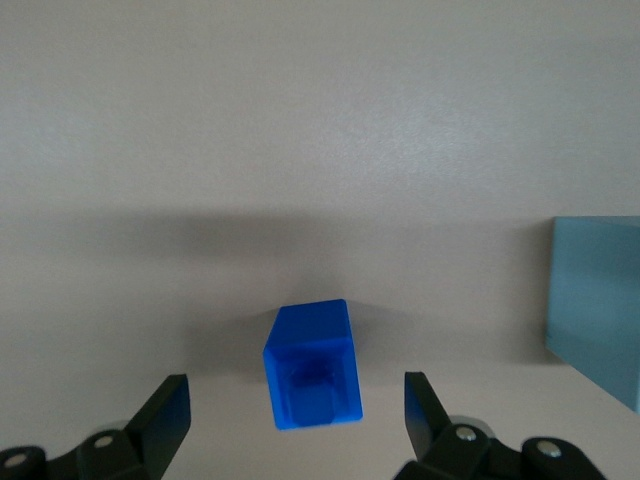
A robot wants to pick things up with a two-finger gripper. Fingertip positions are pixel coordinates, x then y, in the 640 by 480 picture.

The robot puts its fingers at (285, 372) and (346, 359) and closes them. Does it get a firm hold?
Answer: No

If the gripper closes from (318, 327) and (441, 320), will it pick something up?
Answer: No

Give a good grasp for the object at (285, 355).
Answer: [[254, 369], [374, 351]]

